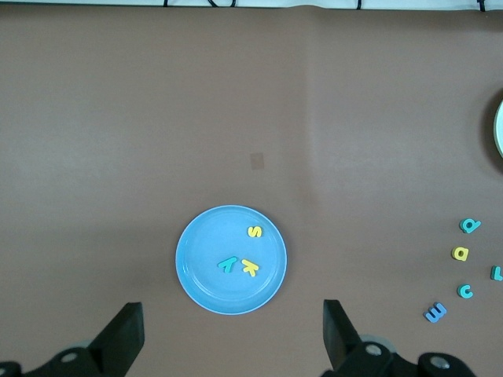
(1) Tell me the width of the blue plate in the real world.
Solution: 7.9in.
